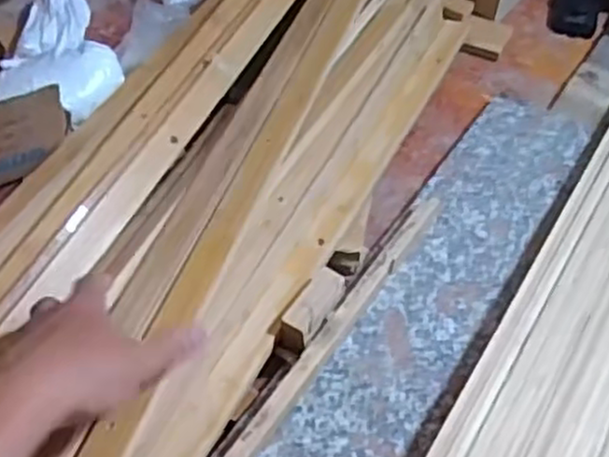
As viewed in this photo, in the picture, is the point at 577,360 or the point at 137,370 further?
the point at 577,360

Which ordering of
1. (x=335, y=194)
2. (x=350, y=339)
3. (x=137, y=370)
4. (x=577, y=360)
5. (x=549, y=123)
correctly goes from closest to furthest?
(x=137, y=370), (x=577, y=360), (x=350, y=339), (x=335, y=194), (x=549, y=123)

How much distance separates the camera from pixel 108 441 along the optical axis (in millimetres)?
482

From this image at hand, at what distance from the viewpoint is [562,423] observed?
495mm

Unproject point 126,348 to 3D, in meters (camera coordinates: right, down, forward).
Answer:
(-0.106, 0.072, 0.453)

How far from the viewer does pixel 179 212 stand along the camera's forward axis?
1.985ft

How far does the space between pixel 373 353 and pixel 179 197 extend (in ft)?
0.667

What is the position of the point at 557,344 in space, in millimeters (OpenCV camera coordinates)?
(185, 85, 531)

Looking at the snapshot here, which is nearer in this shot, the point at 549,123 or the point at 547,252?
the point at 547,252

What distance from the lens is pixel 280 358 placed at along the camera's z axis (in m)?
0.563

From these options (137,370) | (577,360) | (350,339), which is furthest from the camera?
(350,339)

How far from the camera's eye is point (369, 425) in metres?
0.534

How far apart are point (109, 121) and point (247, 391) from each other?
0.306m

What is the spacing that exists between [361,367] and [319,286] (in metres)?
0.070

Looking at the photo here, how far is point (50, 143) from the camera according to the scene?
0.686 metres

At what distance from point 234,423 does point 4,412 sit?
190mm

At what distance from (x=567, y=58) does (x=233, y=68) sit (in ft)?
1.209

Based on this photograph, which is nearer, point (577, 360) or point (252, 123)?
point (577, 360)

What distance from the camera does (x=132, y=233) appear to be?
0.612 meters

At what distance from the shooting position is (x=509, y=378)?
20.26 inches

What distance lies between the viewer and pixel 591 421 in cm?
49.7

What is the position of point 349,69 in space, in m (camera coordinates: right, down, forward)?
(0.045, -0.152, 0.719)

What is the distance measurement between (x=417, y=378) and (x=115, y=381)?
232mm
